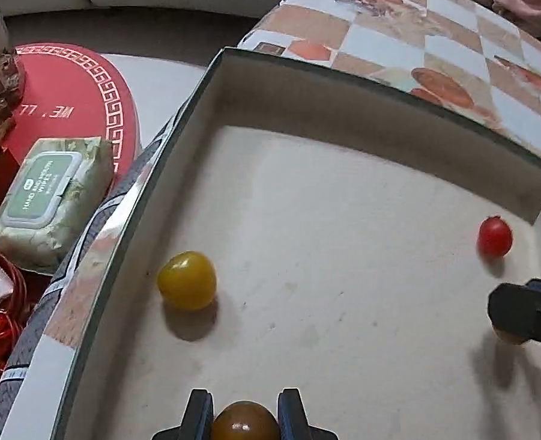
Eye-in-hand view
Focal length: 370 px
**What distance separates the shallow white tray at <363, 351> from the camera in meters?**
0.138m

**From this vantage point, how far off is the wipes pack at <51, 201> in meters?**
0.318m

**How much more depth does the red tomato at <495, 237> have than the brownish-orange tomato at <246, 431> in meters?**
0.065m

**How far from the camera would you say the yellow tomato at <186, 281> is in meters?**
0.127m

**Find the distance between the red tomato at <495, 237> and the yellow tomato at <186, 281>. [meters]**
0.149m

